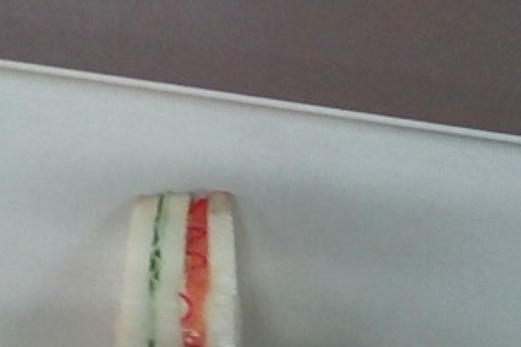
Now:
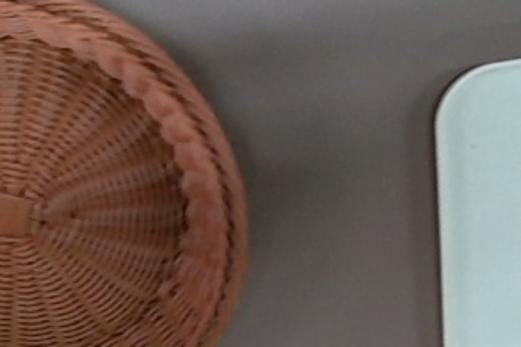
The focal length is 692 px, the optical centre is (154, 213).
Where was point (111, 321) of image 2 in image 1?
out of view
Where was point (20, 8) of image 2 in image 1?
out of view
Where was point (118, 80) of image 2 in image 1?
out of view
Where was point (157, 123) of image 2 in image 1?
out of view
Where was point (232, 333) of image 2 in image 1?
out of view
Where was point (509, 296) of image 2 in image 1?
out of view
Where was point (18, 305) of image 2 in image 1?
out of view
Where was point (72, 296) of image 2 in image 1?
out of view
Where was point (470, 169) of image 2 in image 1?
out of view
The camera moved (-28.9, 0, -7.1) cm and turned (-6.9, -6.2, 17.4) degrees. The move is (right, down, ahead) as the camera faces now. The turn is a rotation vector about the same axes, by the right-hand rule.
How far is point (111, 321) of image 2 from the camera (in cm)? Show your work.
In image 1: out of view, so can't triangulate
Estimated depth ≈ 46.4 cm
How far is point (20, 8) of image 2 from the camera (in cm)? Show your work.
In image 1: out of view, so can't triangulate
Estimated depth ≈ 35.4 cm
